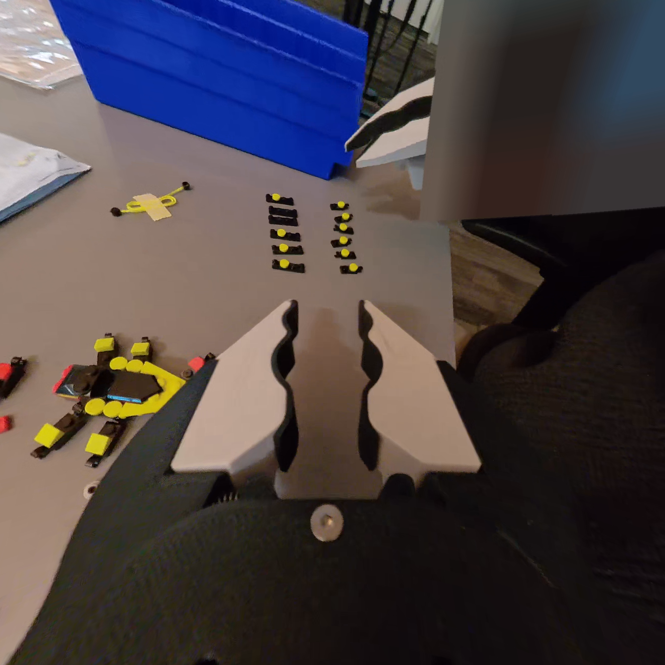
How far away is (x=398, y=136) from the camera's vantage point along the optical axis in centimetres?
21.6

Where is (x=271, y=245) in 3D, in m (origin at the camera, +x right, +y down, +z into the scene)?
(-0.057, -0.081, 0.261)

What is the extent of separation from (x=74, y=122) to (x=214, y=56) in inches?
6.15

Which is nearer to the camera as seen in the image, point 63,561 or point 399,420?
point 63,561

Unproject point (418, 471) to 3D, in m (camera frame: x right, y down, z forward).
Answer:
(0.020, 0.032, 0.064)

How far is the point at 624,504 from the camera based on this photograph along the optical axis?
0.135 m

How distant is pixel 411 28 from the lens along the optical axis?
12.041ft

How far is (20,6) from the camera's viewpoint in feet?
1.196

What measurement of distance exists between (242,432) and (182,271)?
0.627ft

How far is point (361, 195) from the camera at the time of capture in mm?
349

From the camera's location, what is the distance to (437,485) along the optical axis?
0.201ft

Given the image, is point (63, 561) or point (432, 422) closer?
point (63, 561)

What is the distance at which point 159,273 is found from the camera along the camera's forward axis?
21.3 cm

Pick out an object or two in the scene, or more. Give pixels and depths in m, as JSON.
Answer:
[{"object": "blue bin", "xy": [215, 79], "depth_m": 0.269}]

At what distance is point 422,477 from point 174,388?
0.141m

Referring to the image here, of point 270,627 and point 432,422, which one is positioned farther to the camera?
point 432,422

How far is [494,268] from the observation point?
1642 mm

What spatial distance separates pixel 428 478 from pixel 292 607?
36 millimetres
